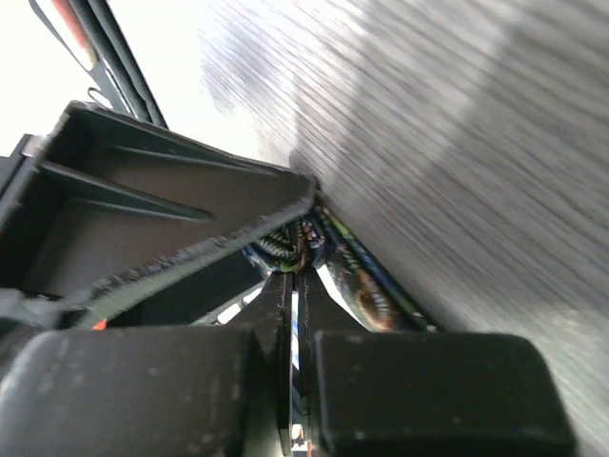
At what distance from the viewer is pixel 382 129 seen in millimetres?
83

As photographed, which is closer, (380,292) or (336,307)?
(336,307)

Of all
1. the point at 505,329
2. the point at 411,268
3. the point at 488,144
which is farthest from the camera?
the point at 411,268

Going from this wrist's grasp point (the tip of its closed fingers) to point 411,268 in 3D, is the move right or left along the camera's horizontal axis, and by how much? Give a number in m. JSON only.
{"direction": "right", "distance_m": 0.034}

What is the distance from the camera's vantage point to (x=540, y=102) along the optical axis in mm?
50

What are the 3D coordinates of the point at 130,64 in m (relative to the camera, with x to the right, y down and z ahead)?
(-0.130, -0.122, 0.275)

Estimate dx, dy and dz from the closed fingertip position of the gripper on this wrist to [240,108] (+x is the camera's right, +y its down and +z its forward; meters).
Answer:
(-0.024, -0.066, 0.001)

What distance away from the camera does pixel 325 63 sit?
8.5 cm

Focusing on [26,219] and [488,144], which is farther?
[26,219]

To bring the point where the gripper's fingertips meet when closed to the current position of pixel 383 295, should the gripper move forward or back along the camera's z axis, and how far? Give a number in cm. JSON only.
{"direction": "back", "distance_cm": 2.8}

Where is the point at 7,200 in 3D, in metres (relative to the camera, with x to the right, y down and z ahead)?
(-0.085, -0.008, 0.105)

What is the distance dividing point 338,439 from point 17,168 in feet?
0.423

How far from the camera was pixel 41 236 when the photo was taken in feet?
0.352

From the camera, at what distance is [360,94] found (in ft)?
0.268

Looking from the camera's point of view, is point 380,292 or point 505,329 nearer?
point 505,329

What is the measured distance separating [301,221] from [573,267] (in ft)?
0.300

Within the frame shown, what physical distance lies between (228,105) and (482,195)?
0.121 metres

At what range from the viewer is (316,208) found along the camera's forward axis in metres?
0.137

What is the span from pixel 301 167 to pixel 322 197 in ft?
0.044

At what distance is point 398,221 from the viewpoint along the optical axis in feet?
0.330

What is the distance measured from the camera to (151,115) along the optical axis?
12.64 inches

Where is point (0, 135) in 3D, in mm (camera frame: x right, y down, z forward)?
(-572, -173, 691)

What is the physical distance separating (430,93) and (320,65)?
0.107 ft

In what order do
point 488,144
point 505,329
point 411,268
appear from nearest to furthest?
point 488,144
point 505,329
point 411,268

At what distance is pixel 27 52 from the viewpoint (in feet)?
2.065

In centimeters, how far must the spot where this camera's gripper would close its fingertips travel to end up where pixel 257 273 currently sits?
2.2
